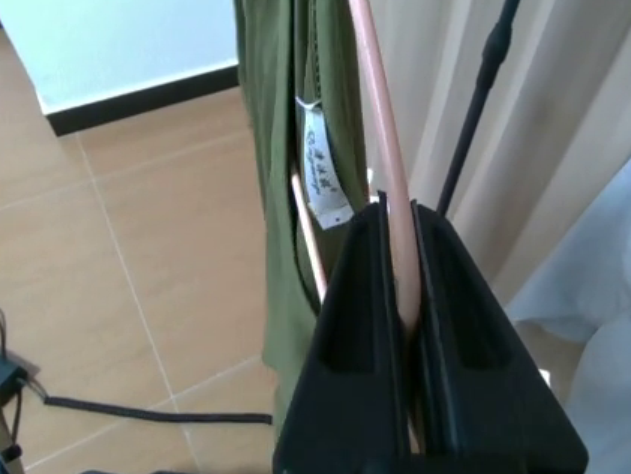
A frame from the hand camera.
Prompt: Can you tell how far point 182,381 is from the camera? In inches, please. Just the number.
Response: 47.1

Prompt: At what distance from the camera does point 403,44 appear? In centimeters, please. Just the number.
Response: 98.3

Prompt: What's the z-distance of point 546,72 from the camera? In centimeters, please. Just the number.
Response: 76.8

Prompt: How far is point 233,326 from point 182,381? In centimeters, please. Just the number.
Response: 18.1

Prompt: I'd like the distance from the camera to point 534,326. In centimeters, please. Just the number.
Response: 99.7

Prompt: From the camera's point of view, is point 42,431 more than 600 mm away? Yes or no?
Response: Yes

